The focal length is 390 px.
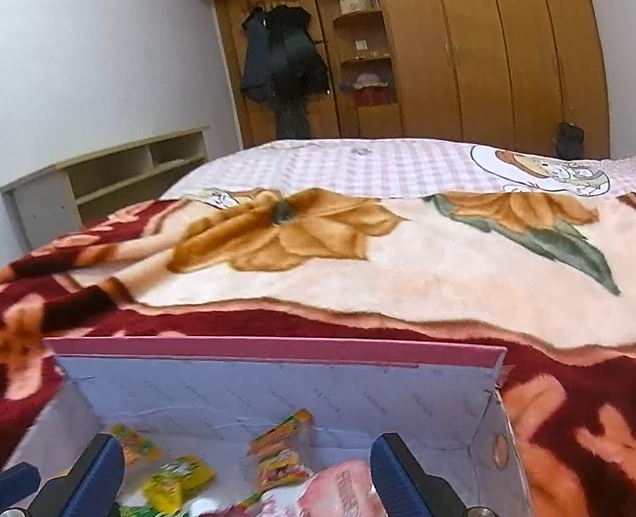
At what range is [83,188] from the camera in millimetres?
1395

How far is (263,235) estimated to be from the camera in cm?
59.8

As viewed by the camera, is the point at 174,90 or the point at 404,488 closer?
the point at 404,488

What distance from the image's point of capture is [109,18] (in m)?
1.784

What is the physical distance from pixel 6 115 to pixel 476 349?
1.834 metres

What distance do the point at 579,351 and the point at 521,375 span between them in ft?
0.287

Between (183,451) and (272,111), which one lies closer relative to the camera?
(183,451)

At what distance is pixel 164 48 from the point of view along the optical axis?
232.2 cm

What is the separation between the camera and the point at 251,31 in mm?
2921

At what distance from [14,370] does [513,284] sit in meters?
0.550

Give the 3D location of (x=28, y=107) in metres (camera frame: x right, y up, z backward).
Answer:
(-1.223, 0.758, -1.314)

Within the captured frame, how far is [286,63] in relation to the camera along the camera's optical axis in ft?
9.450

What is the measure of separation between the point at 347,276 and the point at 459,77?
2.510 meters

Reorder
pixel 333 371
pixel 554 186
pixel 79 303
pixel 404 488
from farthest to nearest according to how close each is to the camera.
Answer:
pixel 554 186 > pixel 79 303 > pixel 333 371 > pixel 404 488

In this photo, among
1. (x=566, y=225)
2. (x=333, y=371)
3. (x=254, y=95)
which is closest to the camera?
(x=333, y=371)

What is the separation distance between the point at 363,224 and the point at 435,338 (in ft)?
0.937

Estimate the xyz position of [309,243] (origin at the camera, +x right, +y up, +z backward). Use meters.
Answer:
(-0.011, 0.021, -0.546)

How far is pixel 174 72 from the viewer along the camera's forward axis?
8.006ft

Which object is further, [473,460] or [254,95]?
[254,95]

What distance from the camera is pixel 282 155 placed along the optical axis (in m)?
1.042

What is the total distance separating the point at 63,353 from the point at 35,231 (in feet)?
4.738

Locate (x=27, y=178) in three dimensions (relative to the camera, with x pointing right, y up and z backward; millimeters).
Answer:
(-1051, 358, -1152)

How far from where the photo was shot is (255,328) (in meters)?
0.360
